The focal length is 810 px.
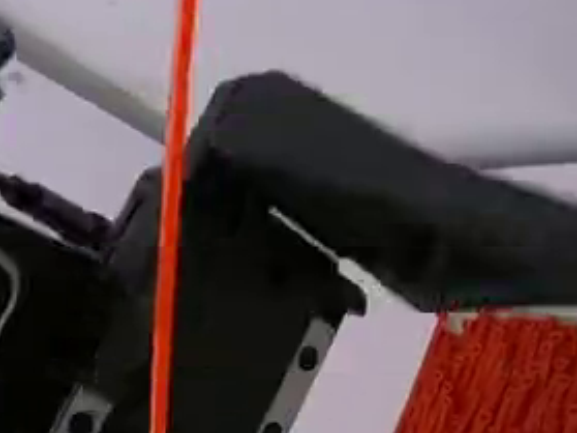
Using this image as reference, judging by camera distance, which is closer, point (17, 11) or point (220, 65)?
point (220, 65)

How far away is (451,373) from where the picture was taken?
0.606 m

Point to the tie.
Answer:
(174, 168)

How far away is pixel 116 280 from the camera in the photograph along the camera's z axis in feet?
0.535

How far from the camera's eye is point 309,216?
16.9 centimetres

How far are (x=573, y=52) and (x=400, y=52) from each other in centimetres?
12.6

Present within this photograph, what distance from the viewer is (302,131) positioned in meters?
0.157

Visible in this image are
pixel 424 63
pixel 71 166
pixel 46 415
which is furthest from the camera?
pixel 71 166

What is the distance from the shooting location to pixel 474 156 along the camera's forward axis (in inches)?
29.16

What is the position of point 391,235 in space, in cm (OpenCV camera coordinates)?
(1.9, 0.4, 15.7)

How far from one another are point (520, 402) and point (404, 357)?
0.125m

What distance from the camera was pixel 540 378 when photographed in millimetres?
550

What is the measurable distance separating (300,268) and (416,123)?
22.04 inches

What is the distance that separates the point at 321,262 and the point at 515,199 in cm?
6.3

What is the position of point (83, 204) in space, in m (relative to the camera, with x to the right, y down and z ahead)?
(-0.231, -0.015, 0.904)

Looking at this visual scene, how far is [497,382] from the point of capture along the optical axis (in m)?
0.575

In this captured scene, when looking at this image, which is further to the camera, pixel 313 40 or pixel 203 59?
pixel 203 59

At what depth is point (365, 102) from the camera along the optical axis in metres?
0.731
